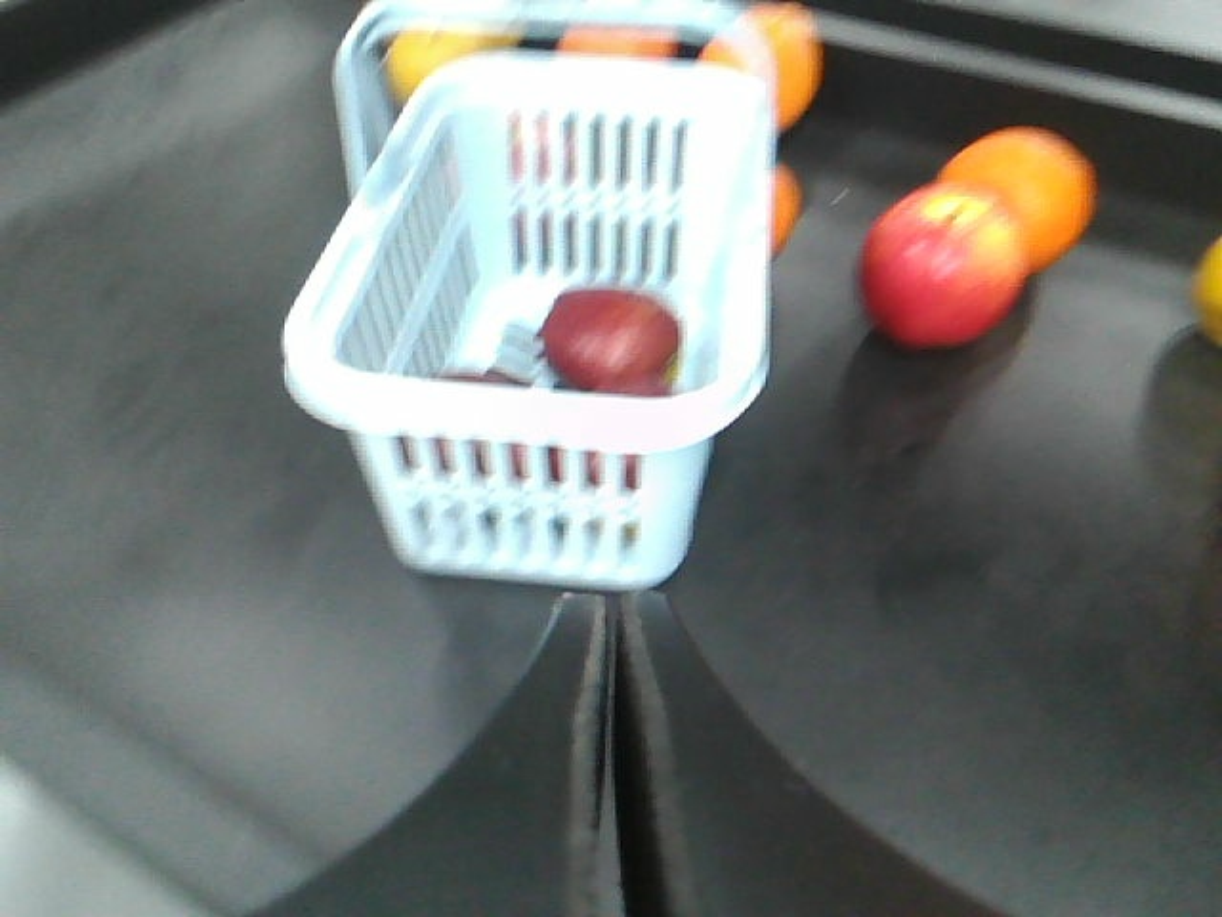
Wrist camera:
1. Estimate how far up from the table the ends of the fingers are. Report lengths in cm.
30
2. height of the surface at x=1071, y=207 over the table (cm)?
6
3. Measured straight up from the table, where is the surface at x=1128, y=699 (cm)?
0
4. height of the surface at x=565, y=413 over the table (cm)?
15
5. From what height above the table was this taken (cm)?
41
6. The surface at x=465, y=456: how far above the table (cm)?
10
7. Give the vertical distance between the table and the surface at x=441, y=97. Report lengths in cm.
15
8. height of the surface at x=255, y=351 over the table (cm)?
0
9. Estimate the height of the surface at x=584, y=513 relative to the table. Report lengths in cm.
7
